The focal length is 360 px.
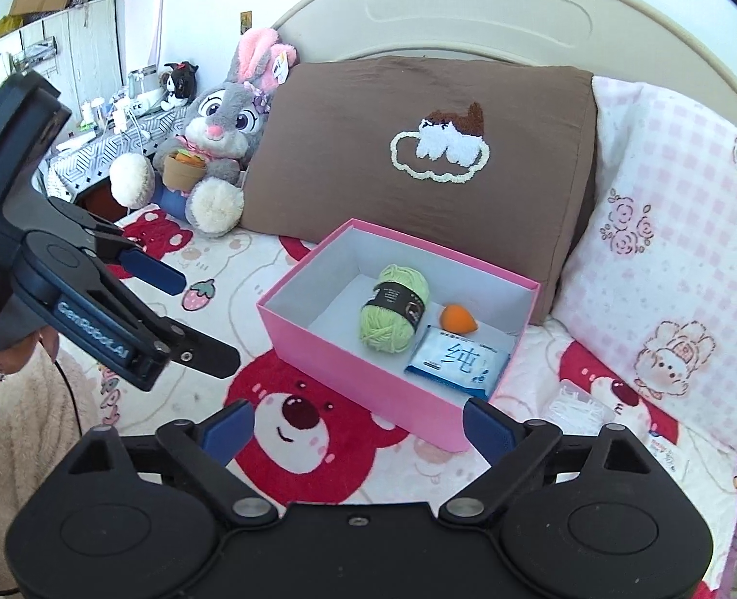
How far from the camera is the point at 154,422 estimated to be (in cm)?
40.6

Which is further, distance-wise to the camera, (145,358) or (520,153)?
(520,153)

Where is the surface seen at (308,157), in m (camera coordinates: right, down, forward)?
(-0.103, -0.252, 0.601)

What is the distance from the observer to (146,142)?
107.4 cm

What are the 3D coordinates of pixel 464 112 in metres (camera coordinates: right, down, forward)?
(0.131, -0.255, 0.431)

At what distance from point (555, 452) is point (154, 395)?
1.693 feet

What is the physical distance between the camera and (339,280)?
564 millimetres

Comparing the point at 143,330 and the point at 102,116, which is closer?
the point at 143,330

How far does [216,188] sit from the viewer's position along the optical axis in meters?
0.66

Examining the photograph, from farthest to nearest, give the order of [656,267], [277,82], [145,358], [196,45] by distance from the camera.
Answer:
[196,45] → [277,82] → [656,267] → [145,358]

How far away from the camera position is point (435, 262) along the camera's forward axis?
0.49m

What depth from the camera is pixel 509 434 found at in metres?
0.10

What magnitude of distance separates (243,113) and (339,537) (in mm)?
821

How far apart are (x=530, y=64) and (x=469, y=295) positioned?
1.184ft

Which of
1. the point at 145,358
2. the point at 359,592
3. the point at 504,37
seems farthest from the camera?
the point at 504,37

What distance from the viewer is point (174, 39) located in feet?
3.92

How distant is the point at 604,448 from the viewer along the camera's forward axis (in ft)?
0.23

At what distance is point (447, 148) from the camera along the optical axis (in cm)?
45.3

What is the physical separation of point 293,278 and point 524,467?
0.42 meters

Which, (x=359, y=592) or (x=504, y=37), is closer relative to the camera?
(x=359, y=592)

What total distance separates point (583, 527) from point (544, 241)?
1.463ft

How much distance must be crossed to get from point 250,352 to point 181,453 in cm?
45.9

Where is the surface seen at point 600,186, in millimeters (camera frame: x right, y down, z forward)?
(306, -154, 389)
